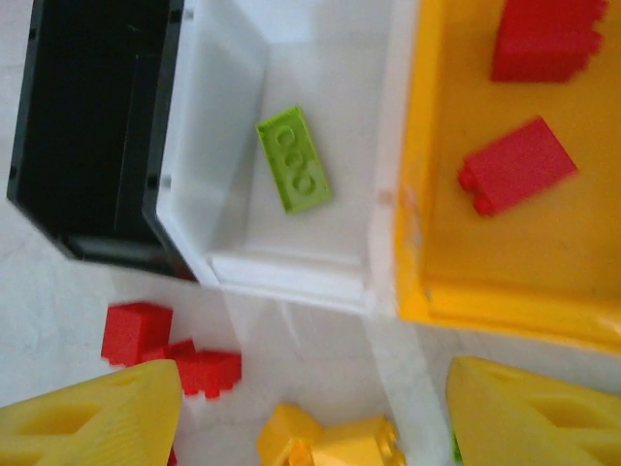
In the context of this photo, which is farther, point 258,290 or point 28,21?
point 28,21

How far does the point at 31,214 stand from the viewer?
24.7cm

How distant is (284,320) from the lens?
0.830ft

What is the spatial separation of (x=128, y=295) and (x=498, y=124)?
0.937ft

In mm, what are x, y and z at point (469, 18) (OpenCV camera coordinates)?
(94, -124, 217)

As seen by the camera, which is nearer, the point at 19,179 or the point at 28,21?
the point at 19,179

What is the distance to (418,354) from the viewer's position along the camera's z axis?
0.222 metres

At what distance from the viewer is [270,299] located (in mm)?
258

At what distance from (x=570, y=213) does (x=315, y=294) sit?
14.0 centimetres

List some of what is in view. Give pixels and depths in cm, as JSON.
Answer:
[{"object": "black bin", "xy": [87, 116], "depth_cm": 27.6}, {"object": "white bin", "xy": [223, 97], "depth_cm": 22.4}, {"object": "orange-yellow bin", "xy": [412, 194], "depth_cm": 15.1}]

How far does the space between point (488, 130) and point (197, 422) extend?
0.271 m

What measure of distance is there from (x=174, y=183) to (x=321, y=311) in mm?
119

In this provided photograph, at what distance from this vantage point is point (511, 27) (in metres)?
0.182

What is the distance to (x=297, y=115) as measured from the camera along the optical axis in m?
0.244

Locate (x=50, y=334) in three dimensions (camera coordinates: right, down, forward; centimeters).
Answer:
(-22.1, 8.7, 32.8)

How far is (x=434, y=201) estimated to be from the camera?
21.6 cm

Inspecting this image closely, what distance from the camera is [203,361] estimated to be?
241 mm

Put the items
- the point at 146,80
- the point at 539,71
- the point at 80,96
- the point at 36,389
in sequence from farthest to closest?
1. the point at 36,389
2. the point at 146,80
3. the point at 80,96
4. the point at 539,71
